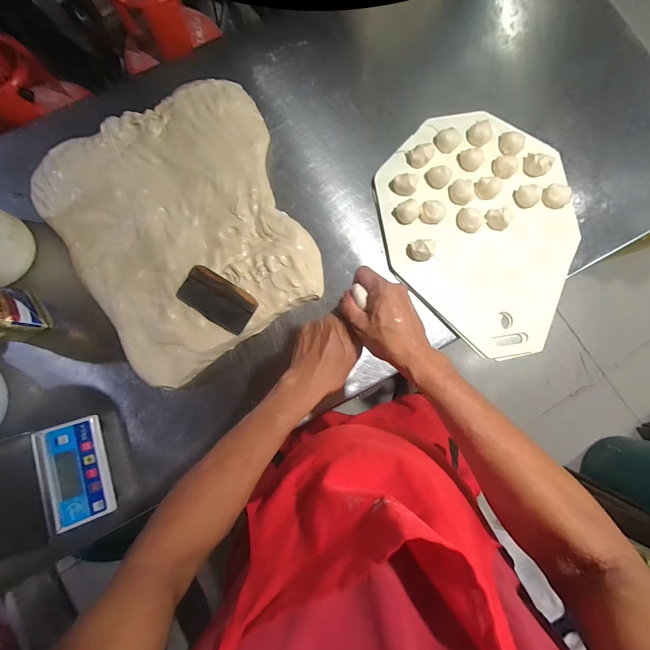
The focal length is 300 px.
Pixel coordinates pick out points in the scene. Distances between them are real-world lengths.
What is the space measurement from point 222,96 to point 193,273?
15.11 inches

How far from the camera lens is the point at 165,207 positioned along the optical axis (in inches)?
24.02

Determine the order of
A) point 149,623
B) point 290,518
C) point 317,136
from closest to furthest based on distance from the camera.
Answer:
1. point 149,623
2. point 290,518
3. point 317,136

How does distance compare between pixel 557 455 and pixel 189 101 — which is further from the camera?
pixel 557 455

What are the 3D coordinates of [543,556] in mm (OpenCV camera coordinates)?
(207, 219, 285)

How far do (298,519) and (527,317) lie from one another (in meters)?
0.572

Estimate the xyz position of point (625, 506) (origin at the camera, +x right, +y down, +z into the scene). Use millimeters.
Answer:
(981, 592, 986)

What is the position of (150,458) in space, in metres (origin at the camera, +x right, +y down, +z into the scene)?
(-0.337, 0.258, 0.583)

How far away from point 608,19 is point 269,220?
91.3 cm

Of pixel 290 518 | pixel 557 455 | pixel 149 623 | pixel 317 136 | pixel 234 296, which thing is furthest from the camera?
pixel 557 455

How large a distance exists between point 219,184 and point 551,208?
0.692 metres

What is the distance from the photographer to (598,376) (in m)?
1.393

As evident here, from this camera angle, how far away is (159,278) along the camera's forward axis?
58.8cm

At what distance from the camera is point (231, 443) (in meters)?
0.355

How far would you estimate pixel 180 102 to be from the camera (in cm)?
62.2

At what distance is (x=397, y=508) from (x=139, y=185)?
71.2 centimetres

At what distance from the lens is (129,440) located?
0.578 metres

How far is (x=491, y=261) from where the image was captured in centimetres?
63.5

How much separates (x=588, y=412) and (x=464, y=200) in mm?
1336

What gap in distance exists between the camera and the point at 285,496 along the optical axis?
339 millimetres

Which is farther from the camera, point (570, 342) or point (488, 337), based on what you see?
point (570, 342)

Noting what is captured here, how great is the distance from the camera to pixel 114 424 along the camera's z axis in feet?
1.927

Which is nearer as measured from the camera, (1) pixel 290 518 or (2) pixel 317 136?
(1) pixel 290 518
